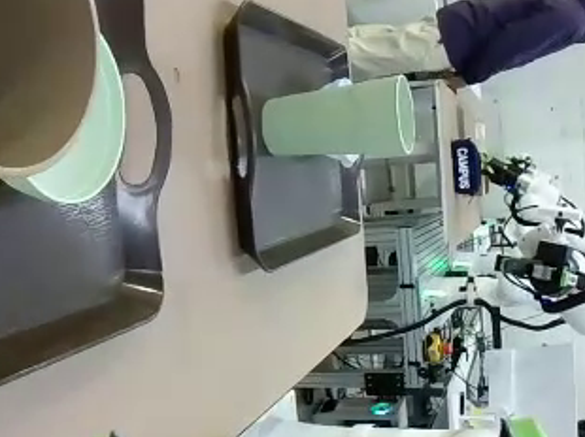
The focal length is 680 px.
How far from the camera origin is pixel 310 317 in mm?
891

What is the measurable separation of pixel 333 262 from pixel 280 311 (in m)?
0.207

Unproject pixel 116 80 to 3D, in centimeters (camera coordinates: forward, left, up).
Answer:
(42.4, 11.4, 8.8)

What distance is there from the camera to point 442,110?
8.237ft

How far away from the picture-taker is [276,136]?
757 millimetres

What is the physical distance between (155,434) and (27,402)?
0.158m

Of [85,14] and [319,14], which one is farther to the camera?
[319,14]

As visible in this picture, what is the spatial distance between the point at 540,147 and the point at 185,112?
16.853ft

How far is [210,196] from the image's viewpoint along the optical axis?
657mm

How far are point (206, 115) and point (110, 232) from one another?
0.652 ft

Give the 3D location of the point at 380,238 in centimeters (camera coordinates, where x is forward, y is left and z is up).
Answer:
(259.7, -33.3, -7.5)

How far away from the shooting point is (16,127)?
22.8 cm

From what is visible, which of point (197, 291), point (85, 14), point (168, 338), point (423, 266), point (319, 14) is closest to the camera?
point (85, 14)

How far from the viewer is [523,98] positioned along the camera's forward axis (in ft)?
17.361

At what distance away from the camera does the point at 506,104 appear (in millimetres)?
5348

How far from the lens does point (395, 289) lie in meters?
2.533

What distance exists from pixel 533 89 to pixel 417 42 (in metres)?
2.895

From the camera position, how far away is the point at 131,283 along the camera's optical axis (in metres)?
0.511

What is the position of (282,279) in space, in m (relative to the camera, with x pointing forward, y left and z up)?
(0.808, 0.013, -0.072)

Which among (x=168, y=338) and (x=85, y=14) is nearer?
(x=85, y=14)

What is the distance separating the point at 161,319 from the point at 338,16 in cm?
68.8

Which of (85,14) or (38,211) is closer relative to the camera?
(85,14)

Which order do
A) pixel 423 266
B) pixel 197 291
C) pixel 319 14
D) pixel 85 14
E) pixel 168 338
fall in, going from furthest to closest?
1. pixel 423 266
2. pixel 319 14
3. pixel 197 291
4. pixel 168 338
5. pixel 85 14
